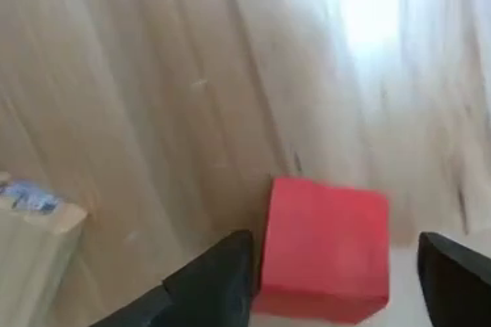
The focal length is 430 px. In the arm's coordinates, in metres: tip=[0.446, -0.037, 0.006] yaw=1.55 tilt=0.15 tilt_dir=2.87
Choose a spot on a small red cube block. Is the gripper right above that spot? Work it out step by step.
Small red cube block: at (324, 250)
Spot straight below the gripper: (338, 247)
Offset right in the picture ≈ -0.004 m
Offset up in the picture ≈ 0.003 m
Picture right, in the arm's axes = (cos(yaw), sin(yaw)) = (cos(1.55), sin(1.55)) = (0.021, 1.000)
Picture up, in the arm's axes = (-sin(yaw), cos(yaw)) = (-1.000, 0.021)
Move = offset right · picture right + offset up · picture up = -0.004 · (0.021, 1.000) + 0.003 · (-1.000, 0.021) = (-0.003, -0.004) m
New position = tip + move = (0.446, -0.037) + (-0.003, -0.004) = (0.443, -0.041) m
Length of the move = √((-0.003)² + (-0.004)²) = 0.005 m
Lined up (within 0.02 m)? 0.005 < 0.02, so yes
